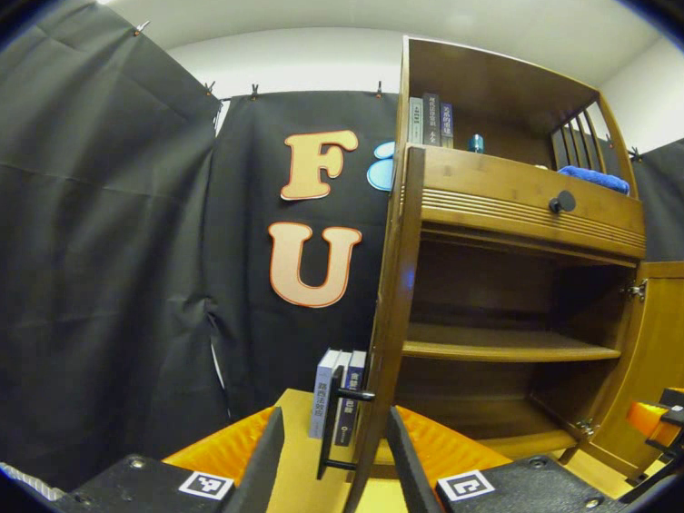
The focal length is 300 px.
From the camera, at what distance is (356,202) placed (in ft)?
3.233

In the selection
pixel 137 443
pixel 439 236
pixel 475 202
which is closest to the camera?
pixel 475 202

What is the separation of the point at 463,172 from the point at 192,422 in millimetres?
1225

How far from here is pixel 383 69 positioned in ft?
3.425

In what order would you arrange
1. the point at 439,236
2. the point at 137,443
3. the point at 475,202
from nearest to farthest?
the point at 475,202 → the point at 439,236 → the point at 137,443

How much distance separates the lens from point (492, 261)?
736mm

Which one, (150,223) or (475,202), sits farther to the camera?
(150,223)

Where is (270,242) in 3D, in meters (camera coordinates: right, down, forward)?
(-0.263, -0.058, 1.042)

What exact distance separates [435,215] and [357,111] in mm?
836

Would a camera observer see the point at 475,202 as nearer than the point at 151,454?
Yes

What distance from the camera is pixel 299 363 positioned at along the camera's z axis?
102.7cm

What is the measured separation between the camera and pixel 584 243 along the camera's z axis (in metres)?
0.392

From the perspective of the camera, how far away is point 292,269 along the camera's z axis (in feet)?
3.348

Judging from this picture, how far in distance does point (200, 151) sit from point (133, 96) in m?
0.432

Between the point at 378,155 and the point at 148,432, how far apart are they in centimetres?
138.0

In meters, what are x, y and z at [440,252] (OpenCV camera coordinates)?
(0.265, -0.013, 0.754)

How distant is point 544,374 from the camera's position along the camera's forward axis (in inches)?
26.58

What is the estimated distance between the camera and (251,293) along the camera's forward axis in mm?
1056

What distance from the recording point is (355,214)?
984mm

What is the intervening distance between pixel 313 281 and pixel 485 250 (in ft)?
1.892

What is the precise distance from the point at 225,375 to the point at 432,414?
31.50 inches

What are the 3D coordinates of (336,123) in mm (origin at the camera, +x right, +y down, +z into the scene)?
(-20, -588, 1027)

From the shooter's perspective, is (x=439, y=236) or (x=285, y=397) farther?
(x=285, y=397)
